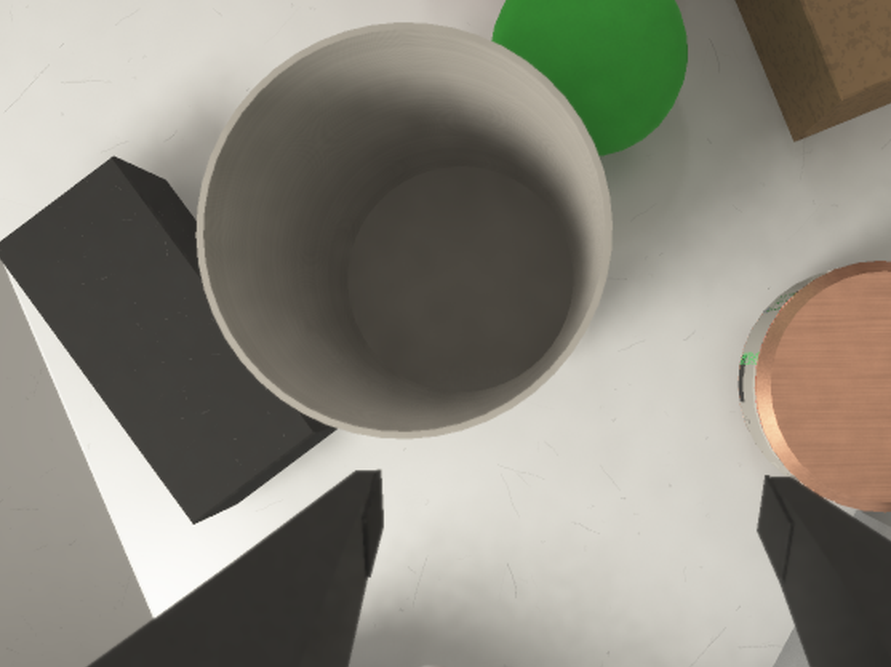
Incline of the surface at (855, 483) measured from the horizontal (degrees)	0
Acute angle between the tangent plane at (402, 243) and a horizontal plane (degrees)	0
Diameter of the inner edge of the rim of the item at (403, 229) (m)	0.09
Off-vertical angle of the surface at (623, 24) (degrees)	74
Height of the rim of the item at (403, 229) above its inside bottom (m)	0.12
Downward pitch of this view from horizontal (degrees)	83
